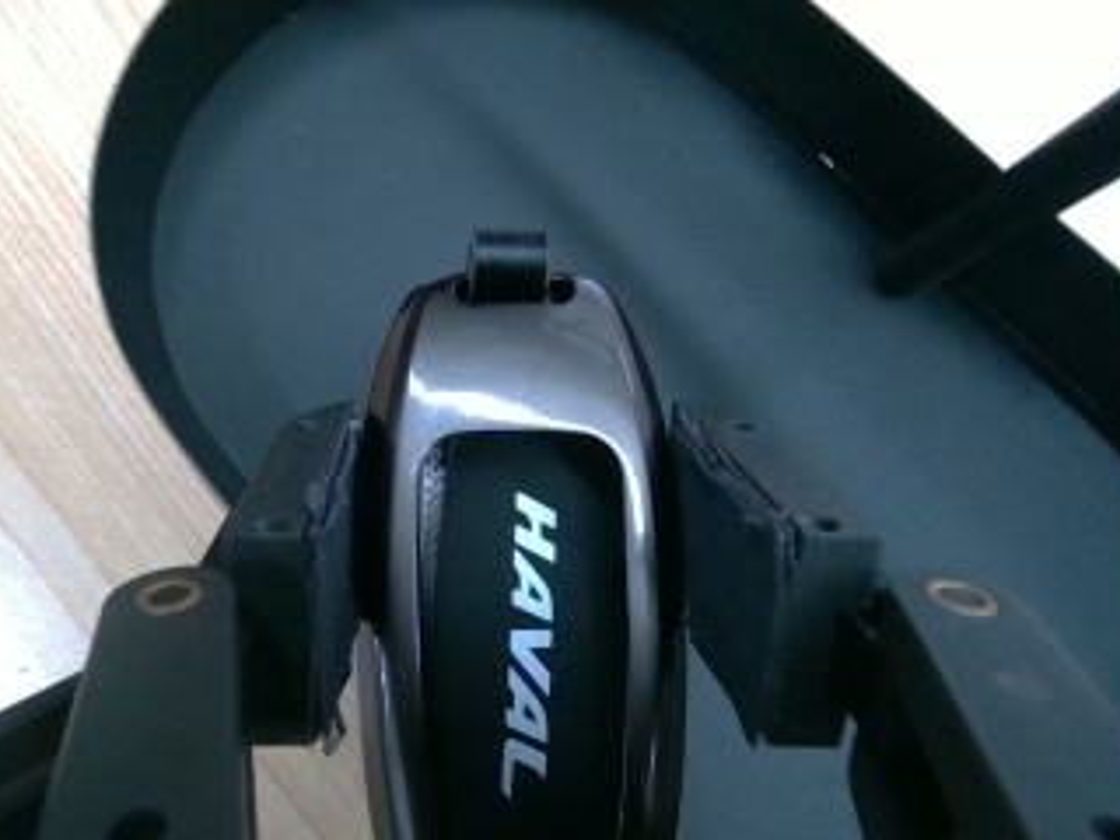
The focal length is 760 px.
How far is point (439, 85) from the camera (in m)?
0.185
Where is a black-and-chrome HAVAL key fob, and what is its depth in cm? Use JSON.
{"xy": [519, 656], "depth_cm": 8.4}
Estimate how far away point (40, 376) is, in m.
0.173
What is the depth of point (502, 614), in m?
0.085
